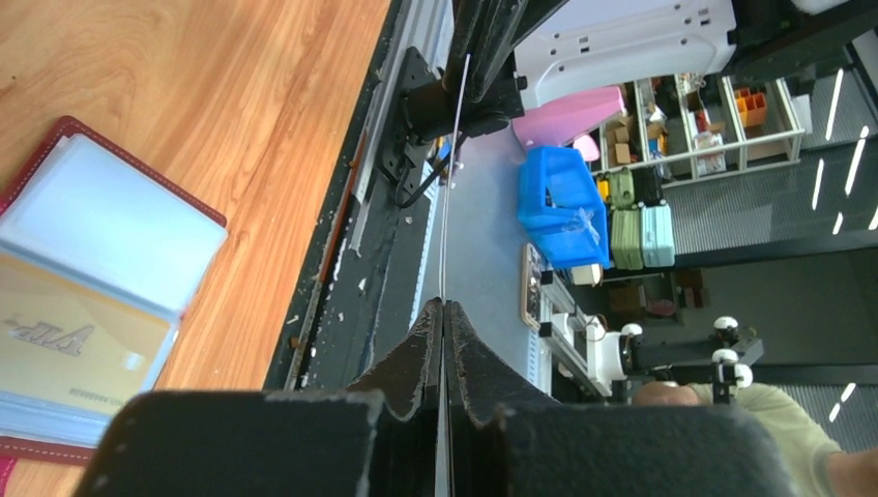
Would the gold card located at (81,342) mostly fit inside a crop of the image's right half?
No.
Splitting the image down the middle and listing items per half, on which half's list, left or right, does the gold card located at (81,342) not appear?
Right.
